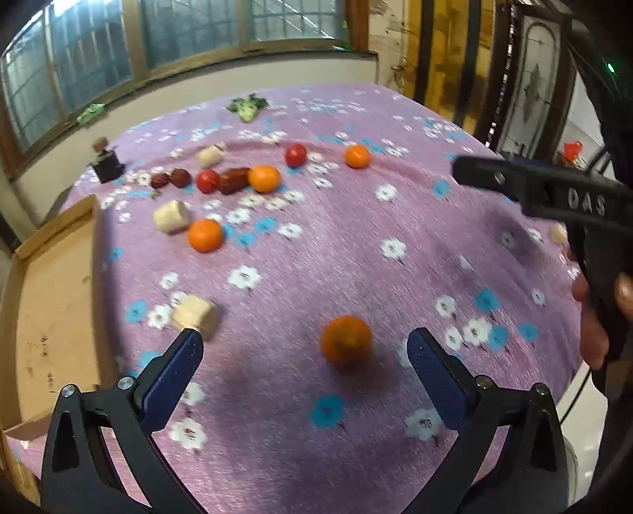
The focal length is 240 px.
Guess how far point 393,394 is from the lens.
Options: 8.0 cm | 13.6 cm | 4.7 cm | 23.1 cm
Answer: 13.6 cm
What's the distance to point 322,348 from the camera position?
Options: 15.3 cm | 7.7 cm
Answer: 15.3 cm
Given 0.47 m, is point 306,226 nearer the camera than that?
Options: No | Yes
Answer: Yes
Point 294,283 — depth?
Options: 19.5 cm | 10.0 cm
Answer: 19.5 cm
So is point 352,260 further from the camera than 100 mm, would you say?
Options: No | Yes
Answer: Yes
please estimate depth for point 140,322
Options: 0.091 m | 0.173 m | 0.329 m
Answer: 0.173 m
